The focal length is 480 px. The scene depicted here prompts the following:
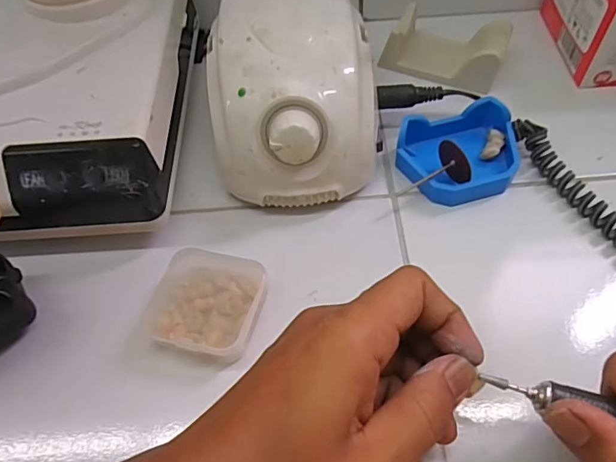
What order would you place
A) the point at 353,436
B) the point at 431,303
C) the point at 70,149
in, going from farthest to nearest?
the point at 70,149 → the point at 431,303 → the point at 353,436

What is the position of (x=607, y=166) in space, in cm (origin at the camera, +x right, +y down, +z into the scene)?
(20.6, -4.4, 32.0)

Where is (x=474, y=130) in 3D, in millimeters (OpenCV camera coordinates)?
(119, -72, 338)

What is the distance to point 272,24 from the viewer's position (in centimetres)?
28.7

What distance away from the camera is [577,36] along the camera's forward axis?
1.151 ft

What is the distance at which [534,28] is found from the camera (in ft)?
1.330

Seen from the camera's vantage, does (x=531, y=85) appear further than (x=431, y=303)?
Yes

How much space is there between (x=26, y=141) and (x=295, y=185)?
0.145 meters

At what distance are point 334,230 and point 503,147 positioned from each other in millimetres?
128

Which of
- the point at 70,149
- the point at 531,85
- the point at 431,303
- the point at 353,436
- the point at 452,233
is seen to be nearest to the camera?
the point at 353,436

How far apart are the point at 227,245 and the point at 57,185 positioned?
0.315ft

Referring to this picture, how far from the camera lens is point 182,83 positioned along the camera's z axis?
0.343m

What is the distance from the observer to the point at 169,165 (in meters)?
0.297

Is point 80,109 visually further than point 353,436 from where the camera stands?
Yes

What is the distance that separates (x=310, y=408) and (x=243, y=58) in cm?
20.1

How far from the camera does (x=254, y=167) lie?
28.8 centimetres

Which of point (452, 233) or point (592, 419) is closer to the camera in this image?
point (592, 419)

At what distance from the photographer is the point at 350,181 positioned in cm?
29.4

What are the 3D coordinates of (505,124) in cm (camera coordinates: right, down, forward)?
(13.5, -7.3, 32.1)

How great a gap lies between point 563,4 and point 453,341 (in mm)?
309

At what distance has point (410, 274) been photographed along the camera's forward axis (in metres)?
0.211

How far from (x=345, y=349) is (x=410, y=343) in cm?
6.4

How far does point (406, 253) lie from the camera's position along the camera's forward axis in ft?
0.955
